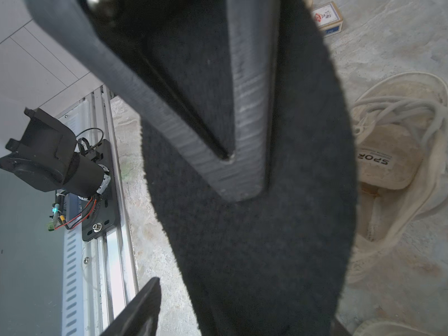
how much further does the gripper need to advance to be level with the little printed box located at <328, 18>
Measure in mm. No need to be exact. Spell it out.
Three hundred fifty-eight millimetres
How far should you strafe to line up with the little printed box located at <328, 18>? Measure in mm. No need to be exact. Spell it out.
Right by one hundred eighty-three millimetres
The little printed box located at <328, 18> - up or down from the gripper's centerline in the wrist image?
Up
